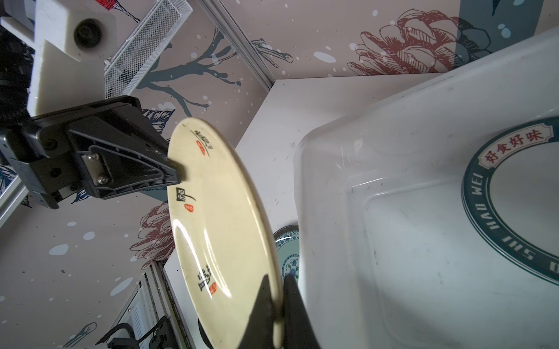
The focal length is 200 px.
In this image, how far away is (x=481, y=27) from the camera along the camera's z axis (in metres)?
0.310

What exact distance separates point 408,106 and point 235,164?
0.807 ft

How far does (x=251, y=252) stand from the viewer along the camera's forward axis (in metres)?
0.120

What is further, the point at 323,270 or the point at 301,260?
the point at 323,270

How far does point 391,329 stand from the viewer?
26.2 cm

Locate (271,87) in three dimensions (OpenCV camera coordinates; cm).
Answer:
(-2.7, -30.4, 76.3)

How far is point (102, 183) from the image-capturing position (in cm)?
16.4

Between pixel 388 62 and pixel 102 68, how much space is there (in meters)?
0.506

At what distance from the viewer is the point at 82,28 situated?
129mm

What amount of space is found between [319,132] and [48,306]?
0.812 metres

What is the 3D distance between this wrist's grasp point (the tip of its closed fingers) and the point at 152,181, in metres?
0.140

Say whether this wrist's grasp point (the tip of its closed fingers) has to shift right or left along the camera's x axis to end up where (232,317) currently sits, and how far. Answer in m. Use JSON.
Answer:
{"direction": "left", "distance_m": 0.033}

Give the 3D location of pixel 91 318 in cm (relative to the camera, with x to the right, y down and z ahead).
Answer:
(-56.8, 41.7, 59.6)

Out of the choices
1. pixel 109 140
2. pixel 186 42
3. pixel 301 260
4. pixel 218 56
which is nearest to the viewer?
pixel 109 140

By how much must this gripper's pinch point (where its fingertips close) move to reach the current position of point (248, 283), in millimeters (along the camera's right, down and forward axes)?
(-18, 17, 33)

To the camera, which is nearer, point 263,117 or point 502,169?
point 502,169

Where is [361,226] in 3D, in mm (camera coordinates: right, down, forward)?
(141, 88, 337)

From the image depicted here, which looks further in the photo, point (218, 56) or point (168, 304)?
point (218, 56)

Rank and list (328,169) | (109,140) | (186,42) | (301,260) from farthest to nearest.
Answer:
(186,42) → (328,169) → (301,260) → (109,140)

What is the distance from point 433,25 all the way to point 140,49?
24.13 inches

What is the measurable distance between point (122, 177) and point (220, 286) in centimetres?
12.4

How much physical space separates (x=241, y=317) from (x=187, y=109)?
0.613m

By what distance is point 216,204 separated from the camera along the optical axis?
14.7cm

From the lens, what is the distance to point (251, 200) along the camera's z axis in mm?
78

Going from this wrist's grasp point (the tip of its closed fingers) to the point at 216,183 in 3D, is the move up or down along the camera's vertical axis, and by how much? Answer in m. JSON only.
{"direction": "up", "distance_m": 0.042}

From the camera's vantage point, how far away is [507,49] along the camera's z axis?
0.196 meters

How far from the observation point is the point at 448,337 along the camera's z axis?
23.2 centimetres
